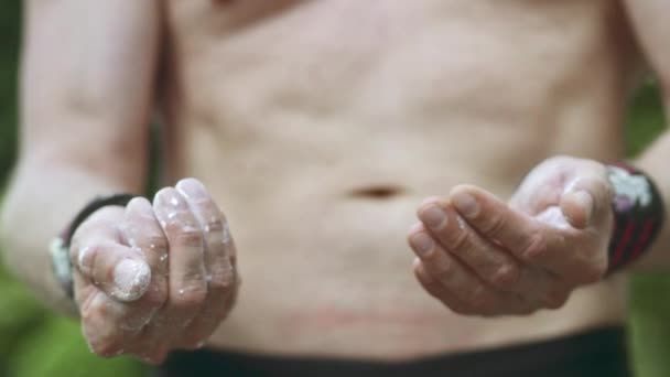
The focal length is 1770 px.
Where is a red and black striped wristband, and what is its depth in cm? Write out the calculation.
Pixel: (633, 214)
Endpoints: (628, 264), (635, 168)
Span in pixels = √((635 - 628)² + (264 - 168)²) = 96 px
Real span ≈ 5.8 cm
Depth = focal length × real span / span in pixels = 1770 × 5.8 / 96 = 106.9 cm
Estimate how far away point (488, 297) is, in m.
0.999
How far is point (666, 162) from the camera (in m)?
1.128
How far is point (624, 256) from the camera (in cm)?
107.6
